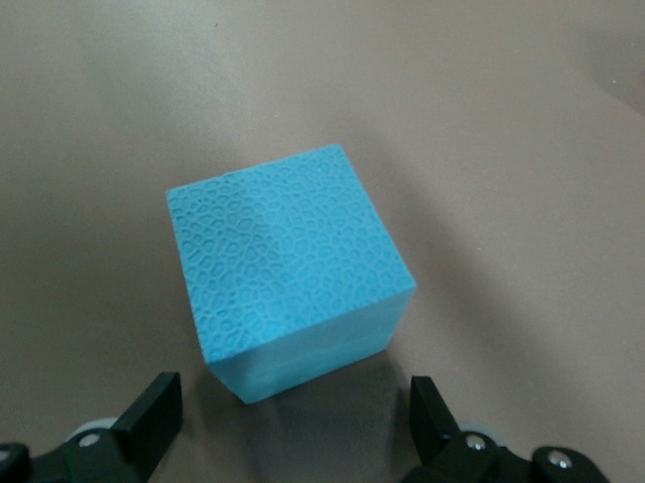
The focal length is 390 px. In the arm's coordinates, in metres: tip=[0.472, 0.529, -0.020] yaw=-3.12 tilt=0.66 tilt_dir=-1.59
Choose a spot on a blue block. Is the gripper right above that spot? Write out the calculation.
Blue block: pixel (300, 282)
Where the gripper would land: (299, 384)
Offset right in the picture ≈ 0.003 m
Offset up in the picture ≈ 0.013 m
Picture right, in the arm's axes = (cos(yaw), sin(yaw)) = (cos(-3.12), sin(-3.12)) = (-1.000, -0.022)
Picture up, in the arm's axes = (-sin(yaw), cos(yaw)) = (0.022, -1.000)
Move = offset right × picture right + offset up × picture up = 0.003 × (-1.000, -0.022) + 0.013 × (0.022, -1.000) = (-0.003, -0.013) m
Target = tip + move = (0.472, 0.529) + (-0.003, -0.013) = (0.469, 0.516) m
Length of the move = √((-0.003)² + (-0.013)²) = 0.013 m
Lined up (within 0.02 m)? 0.013 < 0.02, so yes
